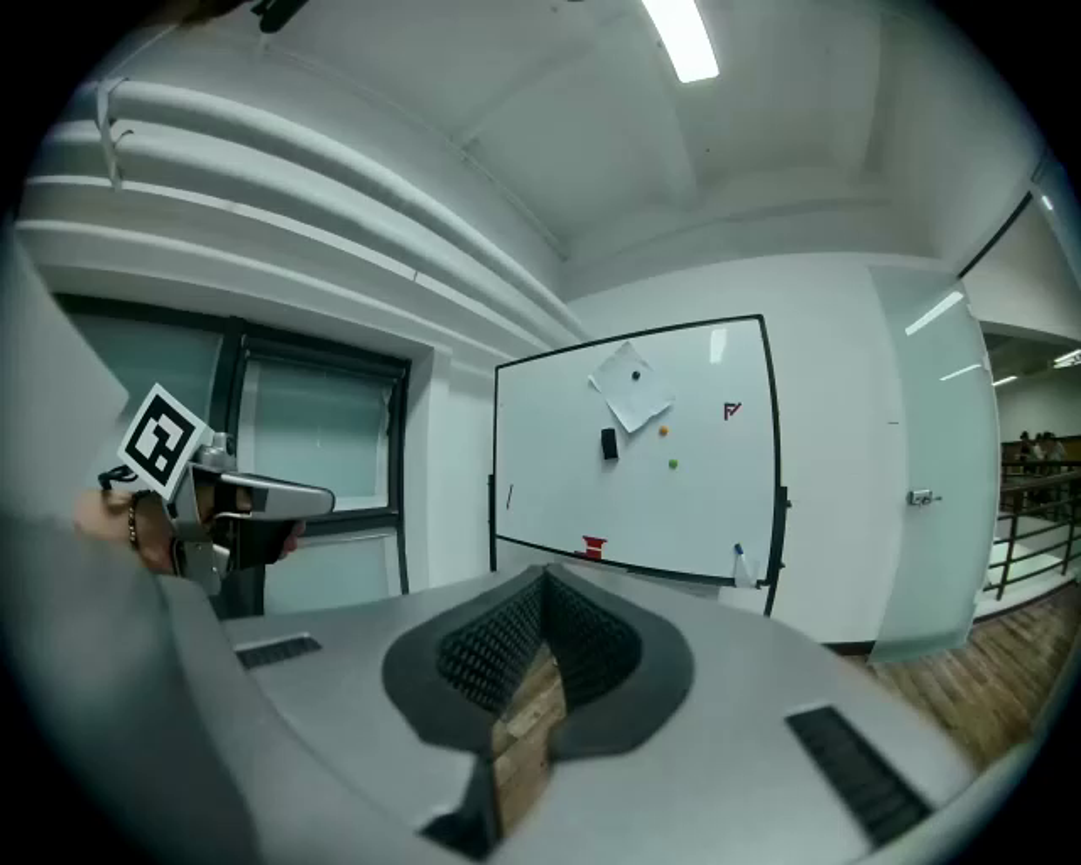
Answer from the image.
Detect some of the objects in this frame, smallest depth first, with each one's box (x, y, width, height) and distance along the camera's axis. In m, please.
- whiteboard: [492, 316, 292, 269], 0.769 m
- white paper sheet: [589, 341, 85, 93], 0.926 m
- black whiteboard eraser: [601, 427, 17, 33], 0.927 m

